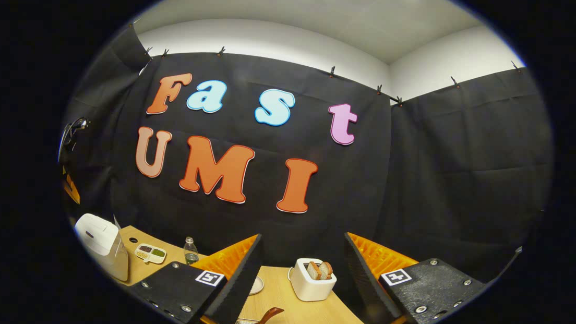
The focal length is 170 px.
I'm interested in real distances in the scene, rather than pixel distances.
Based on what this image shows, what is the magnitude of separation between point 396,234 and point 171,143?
135.3 cm

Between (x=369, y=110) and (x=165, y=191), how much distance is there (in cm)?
137.0

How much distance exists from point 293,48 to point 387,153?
1371mm

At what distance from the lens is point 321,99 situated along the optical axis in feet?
3.010

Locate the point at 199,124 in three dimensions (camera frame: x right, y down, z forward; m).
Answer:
(-0.476, -0.223, 0.779)

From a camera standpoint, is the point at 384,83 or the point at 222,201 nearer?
the point at 222,201

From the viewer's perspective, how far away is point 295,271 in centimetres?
54.6

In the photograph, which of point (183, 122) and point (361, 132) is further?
point (361, 132)

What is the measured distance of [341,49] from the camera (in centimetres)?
145.9

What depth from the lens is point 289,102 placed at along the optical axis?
871 mm

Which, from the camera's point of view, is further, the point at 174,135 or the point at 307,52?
the point at 307,52

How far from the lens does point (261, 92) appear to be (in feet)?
2.797

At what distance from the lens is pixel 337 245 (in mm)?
818

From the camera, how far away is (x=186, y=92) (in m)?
0.783

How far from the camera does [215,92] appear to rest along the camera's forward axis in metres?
0.811

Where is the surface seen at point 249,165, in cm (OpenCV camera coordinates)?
(-18.8, 2.0, 80.2)

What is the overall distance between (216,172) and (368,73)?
6.456 feet

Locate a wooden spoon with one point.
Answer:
(260, 323)

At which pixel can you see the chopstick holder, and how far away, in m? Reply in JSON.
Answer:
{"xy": [311, 281], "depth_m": 0.418}
